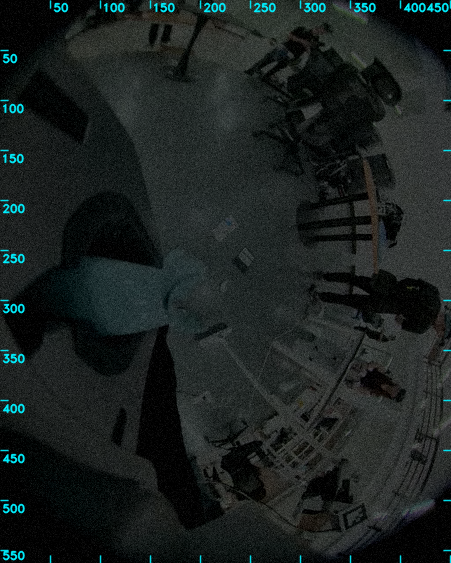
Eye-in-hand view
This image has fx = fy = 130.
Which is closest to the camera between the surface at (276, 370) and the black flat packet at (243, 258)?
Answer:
When the surface at (276, 370) and the black flat packet at (243, 258) are compared by distance to the camera, the closer is the black flat packet at (243, 258).
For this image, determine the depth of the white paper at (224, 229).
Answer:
The z-distance from the camera to the white paper at (224, 229) is 938 millimeters.
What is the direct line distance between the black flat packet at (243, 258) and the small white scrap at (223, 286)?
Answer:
As the crow flies, the black flat packet at (243, 258) to the small white scrap at (223, 286) is 278 millimeters.
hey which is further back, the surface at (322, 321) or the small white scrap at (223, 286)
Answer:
Of the pair the surface at (322, 321) and the small white scrap at (223, 286), the one farther out is the surface at (322, 321).
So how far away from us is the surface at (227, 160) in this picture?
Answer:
The camera depth at the surface at (227, 160) is 854 millimeters.
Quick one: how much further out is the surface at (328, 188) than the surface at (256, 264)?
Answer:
Relative to the surface at (256, 264), the surface at (328, 188) is further back by 233 millimeters.
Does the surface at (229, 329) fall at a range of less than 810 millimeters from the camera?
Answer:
no
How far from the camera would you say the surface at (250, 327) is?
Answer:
Looking through the camera, the surface at (250, 327) is about 1165 millimeters away.
